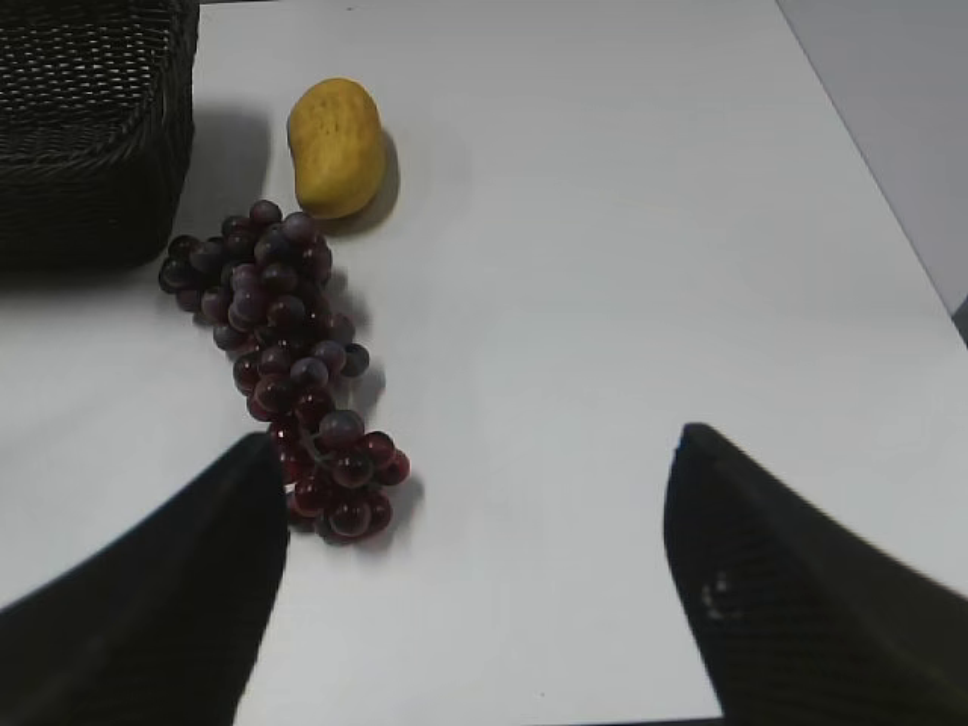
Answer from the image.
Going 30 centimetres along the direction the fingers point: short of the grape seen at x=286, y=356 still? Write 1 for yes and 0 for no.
0
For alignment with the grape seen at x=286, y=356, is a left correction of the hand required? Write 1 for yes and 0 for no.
1
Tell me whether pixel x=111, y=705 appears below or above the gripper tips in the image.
below
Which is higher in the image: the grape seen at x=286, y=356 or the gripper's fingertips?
the grape seen at x=286, y=356
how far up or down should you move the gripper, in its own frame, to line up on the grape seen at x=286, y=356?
down: 8.4 centimetres
